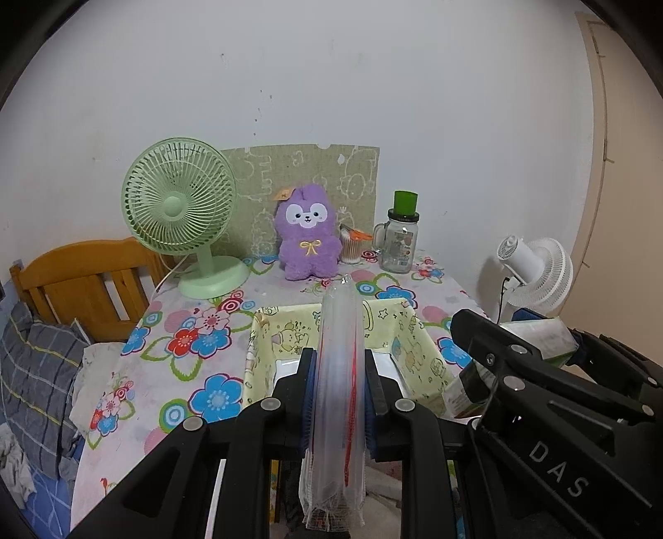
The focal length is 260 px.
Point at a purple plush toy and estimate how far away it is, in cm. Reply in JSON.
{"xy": [307, 239], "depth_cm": 52.4}
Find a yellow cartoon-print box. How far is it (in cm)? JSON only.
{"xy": [406, 332], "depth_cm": 30.8}
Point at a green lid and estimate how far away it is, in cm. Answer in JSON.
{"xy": [405, 203], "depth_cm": 50.9}
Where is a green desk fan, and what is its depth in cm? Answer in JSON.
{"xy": [182, 210], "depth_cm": 34.6}
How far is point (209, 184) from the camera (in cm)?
35.0
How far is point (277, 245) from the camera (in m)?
0.652
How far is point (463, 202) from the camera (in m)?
0.670
